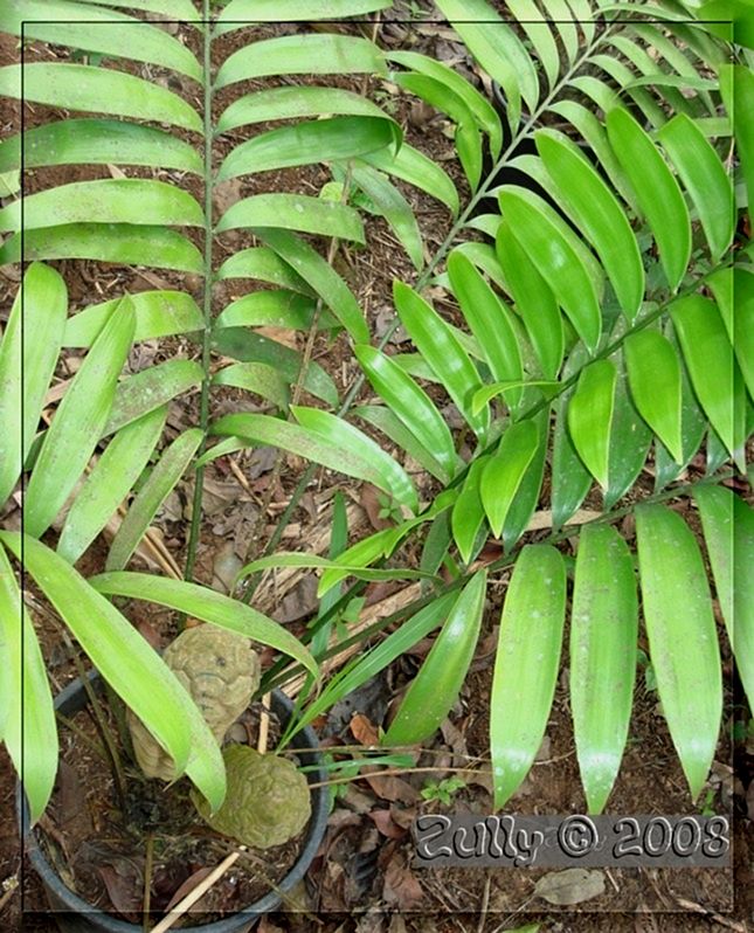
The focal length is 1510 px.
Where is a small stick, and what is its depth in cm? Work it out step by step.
Position in the image: (263, 725)
Opposite edges: (261, 754), (267, 693)
Apparent size = sqrt((267 - 261)^2 + (754 - 693)^2) = 61 px
Real size: about 4.8 cm
Distance = focal length * real size / apparent size = 1510 * 4.8 / 61 = 118.8 cm
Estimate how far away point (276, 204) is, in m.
1.01
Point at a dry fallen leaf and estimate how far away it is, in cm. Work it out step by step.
Position in the image: (569, 886)
Opposite edges: (534, 890), (603, 882)
Apparent size = sqrt((603 - 534)^2 + (890 - 882)^2) = 69 px
Real size: about 5.6 cm
Distance = focal length * real size / apparent size = 1510 * 5.6 / 69 = 122.6 cm
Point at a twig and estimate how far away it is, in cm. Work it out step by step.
Position in the image: (395, 774)
Opposite edges: (309, 786), (491, 772)
Apparent size = sqrt((491 - 309)^2 + (786 - 772)^2) = 183 px
Real size: about 15.1 cm
Distance = focal length * real size / apparent size = 1510 * 15.1 / 183 = 124.6 cm
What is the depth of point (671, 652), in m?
0.86
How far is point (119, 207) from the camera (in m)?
0.97
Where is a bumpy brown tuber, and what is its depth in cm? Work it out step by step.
Position in the image: (208, 688)
Opposite edges: (143, 771), (241, 635)
Apparent size = sqrt((241 - 143)^2 + (771 - 635)^2) = 168 px
Real size: about 10.7 cm
Distance = focal length * real size / apparent size = 1510 * 10.7 / 168 = 96.2 cm
